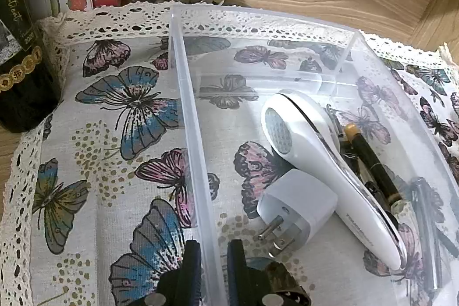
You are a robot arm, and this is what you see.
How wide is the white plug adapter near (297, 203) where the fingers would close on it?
4.6 cm wide.
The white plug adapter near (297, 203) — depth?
That's 13.7 cm.
